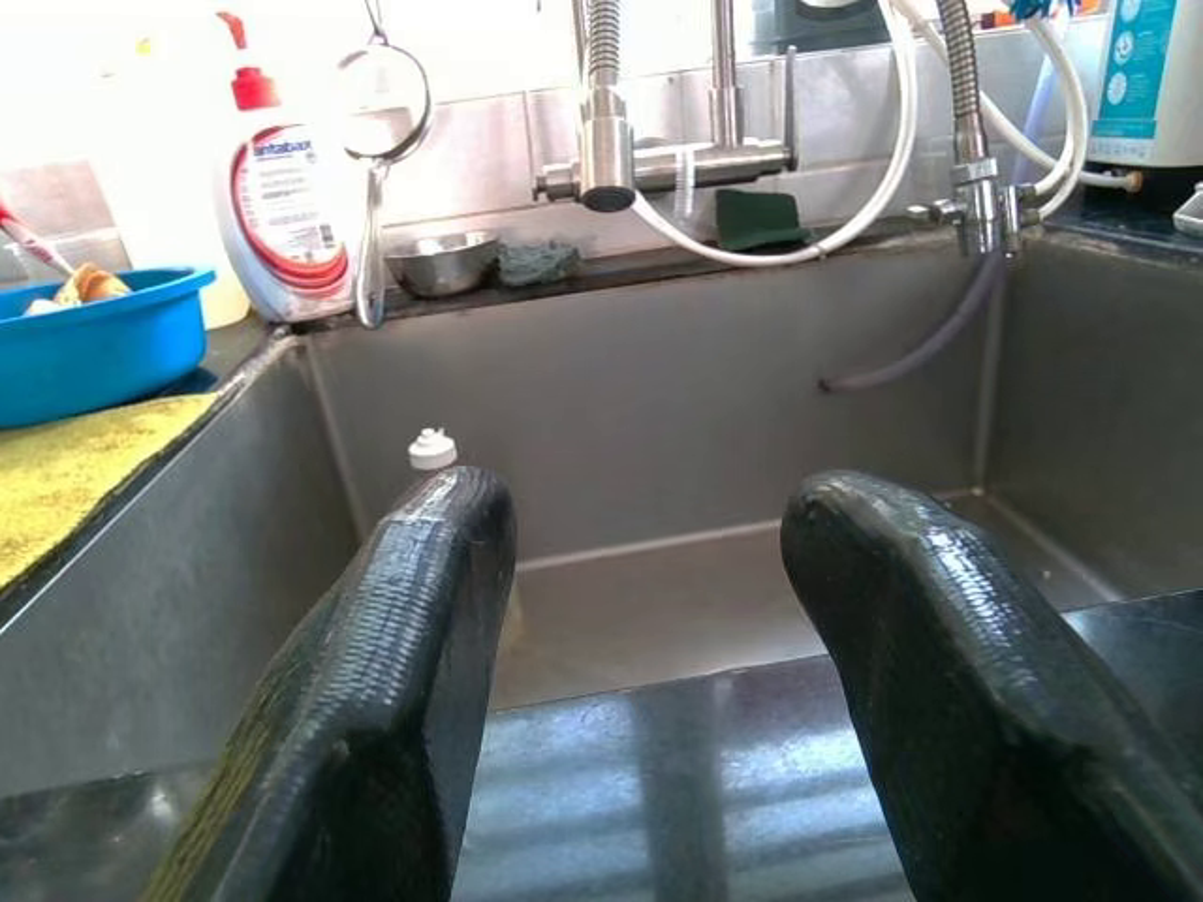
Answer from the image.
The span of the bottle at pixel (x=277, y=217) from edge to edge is 74 millimeters.
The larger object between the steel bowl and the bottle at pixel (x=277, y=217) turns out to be the bottle.
